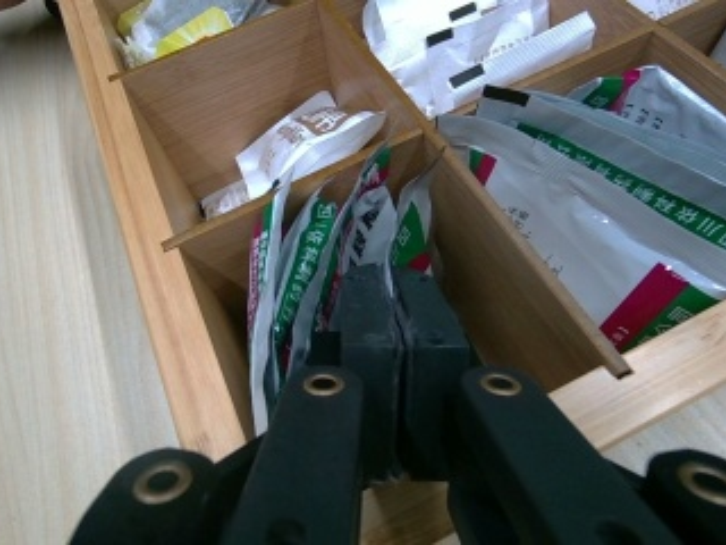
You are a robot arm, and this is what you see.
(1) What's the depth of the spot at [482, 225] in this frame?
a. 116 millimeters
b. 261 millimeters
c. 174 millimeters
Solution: a.
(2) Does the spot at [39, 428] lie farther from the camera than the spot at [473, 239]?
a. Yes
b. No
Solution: a.
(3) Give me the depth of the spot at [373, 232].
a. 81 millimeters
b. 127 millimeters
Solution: b.
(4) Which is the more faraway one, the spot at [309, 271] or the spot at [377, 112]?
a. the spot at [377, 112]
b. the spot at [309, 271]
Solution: a.
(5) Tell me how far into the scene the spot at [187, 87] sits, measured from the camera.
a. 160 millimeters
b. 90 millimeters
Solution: a.
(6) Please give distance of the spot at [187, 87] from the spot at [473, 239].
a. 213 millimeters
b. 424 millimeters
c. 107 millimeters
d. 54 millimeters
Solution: c.
